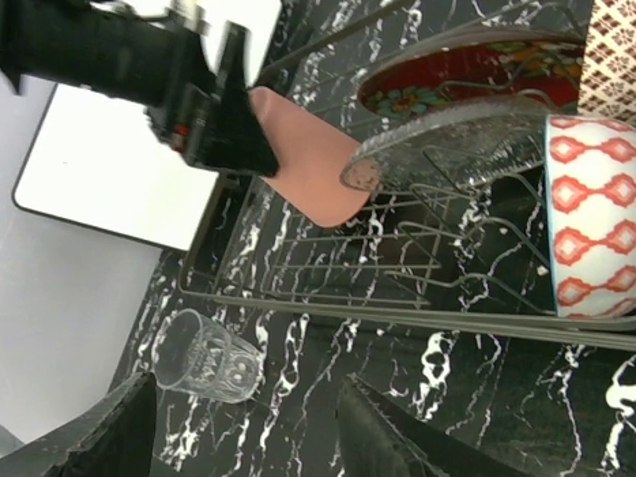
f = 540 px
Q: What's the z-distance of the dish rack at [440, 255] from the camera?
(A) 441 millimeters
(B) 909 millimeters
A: A
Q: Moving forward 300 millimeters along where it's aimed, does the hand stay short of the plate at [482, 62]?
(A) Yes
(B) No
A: B
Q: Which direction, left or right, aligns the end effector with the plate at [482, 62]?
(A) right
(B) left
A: A
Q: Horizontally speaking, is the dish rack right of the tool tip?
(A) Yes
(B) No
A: A
